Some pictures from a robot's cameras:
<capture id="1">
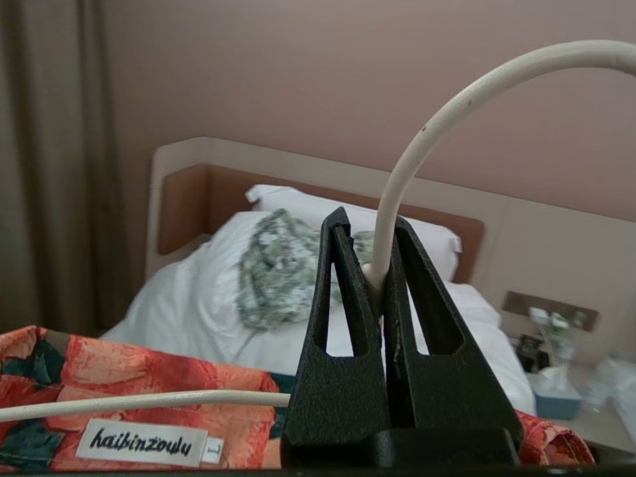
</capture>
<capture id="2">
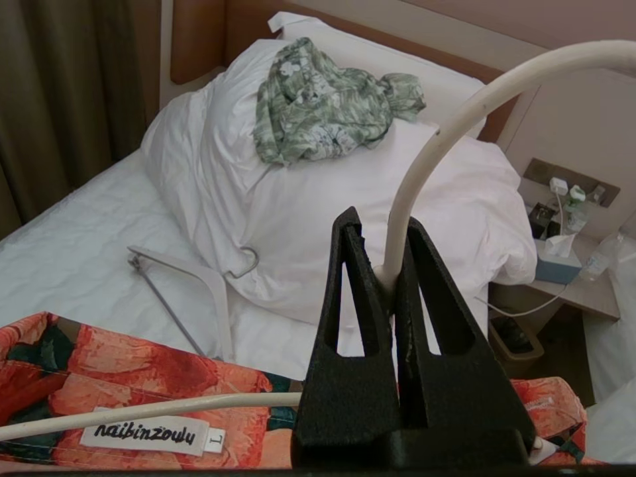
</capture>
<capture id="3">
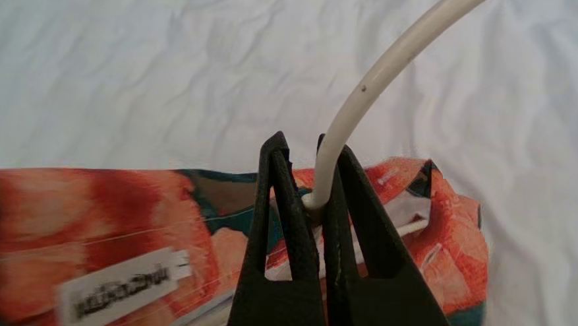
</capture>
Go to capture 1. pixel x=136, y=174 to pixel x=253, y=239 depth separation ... 2.6 feet
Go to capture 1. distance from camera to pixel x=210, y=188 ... 5.6 feet
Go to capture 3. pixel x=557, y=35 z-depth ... 1.4 feet
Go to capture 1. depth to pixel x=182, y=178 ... 5.1 feet
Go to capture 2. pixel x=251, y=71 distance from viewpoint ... 3.5 feet
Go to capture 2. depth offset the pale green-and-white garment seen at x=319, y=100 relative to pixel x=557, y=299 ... -1.4 feet
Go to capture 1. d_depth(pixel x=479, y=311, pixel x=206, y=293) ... 0.5 feet
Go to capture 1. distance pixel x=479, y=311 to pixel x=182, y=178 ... 3.6 feet
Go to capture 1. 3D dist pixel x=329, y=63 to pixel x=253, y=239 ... 2.7 feet
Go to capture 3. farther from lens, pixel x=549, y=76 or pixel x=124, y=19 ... pixel x=124, y=19
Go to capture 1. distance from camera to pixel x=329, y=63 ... 5.1 feet
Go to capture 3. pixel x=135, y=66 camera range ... 1.8 feet
